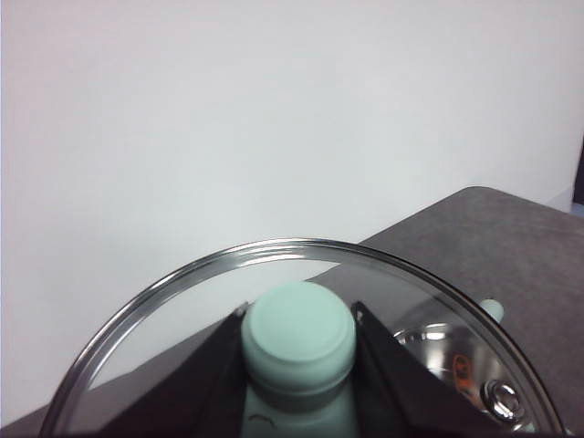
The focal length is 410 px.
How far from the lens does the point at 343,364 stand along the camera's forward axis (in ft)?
0.326

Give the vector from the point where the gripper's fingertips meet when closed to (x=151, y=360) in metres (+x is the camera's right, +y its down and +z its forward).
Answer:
(-0.054, 0.021, 0.025)

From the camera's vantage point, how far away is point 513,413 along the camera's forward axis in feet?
0.434

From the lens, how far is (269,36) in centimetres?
63.7

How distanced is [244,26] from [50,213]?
37.3 centimetres

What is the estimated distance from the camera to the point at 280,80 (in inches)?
26.62

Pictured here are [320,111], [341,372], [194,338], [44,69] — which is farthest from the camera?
[320,111]

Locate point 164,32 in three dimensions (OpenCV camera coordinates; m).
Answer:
(-0.176, -0.246, 0.547)

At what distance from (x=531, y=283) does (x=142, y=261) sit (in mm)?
683

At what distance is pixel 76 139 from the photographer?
532 millimetres

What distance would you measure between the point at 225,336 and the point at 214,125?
22.60 inches

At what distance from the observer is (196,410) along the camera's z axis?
0.078m

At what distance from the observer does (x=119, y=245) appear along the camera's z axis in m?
0.619

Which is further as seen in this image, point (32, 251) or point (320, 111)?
point (320, 111)

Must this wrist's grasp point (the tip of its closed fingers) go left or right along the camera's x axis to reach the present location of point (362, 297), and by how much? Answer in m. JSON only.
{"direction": "right", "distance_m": 0.025}

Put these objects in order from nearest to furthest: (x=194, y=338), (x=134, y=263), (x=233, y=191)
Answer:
(x=194, y=338) → (x=134, y=263) → (x=233, y=191)

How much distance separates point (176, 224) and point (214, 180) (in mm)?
93

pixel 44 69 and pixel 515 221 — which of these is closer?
pixel 44 69

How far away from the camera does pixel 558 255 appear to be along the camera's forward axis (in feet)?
2.714

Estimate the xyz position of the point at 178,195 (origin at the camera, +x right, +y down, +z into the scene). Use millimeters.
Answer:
(-187, -37, 644)

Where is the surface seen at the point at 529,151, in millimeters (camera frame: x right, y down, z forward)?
(701, -205, 1266)

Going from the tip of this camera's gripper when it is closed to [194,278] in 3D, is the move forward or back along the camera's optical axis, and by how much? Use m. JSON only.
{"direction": "forward", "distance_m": 0.048}

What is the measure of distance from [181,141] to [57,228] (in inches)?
8.02

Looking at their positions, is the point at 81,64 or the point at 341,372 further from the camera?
the point at 81,64

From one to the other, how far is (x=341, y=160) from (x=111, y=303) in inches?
19.03

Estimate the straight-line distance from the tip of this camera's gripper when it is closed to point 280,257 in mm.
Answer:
61

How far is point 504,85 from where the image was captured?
41.78 inches
